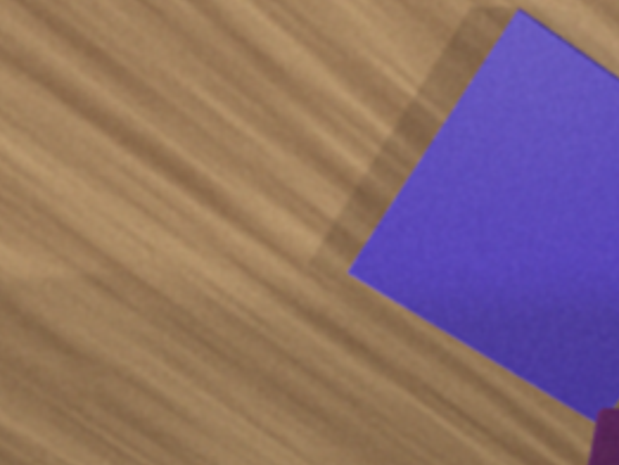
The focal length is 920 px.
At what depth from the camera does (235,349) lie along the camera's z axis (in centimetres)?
26.0

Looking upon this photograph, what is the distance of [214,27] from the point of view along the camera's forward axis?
233 mm

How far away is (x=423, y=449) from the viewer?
0.256 meters

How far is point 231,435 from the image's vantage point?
0.881ft

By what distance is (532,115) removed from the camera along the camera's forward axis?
212mm

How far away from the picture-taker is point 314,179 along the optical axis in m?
0.239

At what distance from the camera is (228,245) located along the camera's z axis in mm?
250
